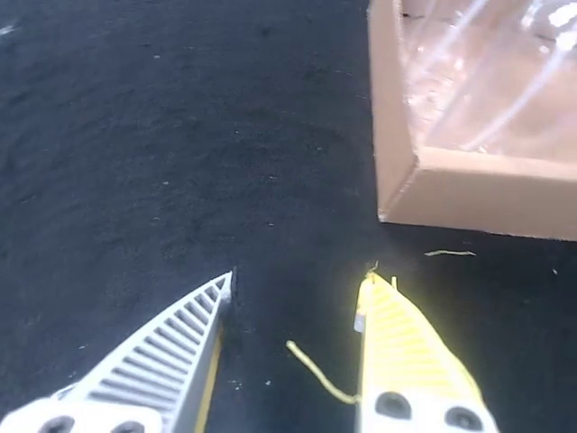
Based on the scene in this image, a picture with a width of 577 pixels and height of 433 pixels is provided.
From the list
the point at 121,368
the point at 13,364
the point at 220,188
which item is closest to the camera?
the point at 121,368

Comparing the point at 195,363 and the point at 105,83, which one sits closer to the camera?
the point at 195,363

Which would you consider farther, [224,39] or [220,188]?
[224,39]

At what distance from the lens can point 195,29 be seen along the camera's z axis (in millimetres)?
234

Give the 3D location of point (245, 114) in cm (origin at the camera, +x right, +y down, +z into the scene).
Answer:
(-1.7, -5.0, 21.1)

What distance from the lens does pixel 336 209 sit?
191 millimetres

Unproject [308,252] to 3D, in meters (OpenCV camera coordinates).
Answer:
(0.013, 0.018, 0.181)

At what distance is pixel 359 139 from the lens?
20.9 cm

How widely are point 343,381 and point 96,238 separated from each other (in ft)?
0.387

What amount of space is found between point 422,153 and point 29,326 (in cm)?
16.3

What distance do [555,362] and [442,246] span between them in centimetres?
6.3

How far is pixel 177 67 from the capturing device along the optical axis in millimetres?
221

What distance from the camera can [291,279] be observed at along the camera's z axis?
17.5 cm

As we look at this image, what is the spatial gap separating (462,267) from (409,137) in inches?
2.69

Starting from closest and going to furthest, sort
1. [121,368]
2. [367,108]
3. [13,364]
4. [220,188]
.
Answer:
1. [121,368]
2. [13,364]
3. [220,188]
4. [367,108]

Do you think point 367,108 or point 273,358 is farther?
point 367,108

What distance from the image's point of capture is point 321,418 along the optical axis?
15.3 cm

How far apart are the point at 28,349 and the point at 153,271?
53mm

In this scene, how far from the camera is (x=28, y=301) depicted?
0.537ft

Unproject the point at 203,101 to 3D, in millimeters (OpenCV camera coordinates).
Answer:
(-39, -57, 212)

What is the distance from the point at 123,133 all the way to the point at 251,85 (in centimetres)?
7.1

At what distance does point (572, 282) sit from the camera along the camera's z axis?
18.3 cm

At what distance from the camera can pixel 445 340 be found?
168 millimetres
